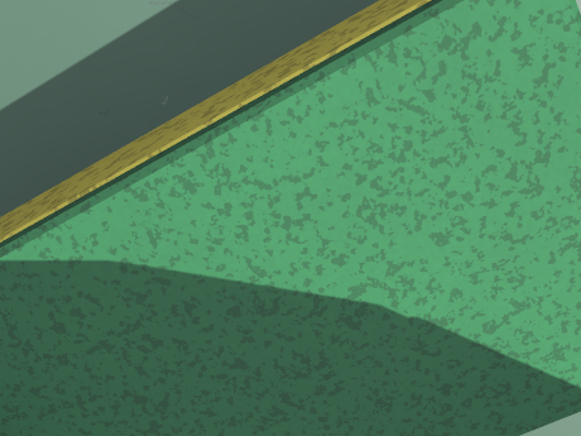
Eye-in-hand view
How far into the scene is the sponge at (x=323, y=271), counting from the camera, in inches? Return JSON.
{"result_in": 3.3}

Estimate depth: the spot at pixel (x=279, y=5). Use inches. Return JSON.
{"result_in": 4.0}

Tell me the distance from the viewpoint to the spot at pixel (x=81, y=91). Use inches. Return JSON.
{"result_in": 4.2}

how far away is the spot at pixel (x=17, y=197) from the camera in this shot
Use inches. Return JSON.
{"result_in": 4.6}

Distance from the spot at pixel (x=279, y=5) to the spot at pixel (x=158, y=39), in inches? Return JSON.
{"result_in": 0.8}

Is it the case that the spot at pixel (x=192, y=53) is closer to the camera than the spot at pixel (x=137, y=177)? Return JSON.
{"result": false}

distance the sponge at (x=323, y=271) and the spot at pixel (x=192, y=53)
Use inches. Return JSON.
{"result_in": 1.8}

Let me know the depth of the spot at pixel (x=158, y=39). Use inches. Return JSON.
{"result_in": 4.1}

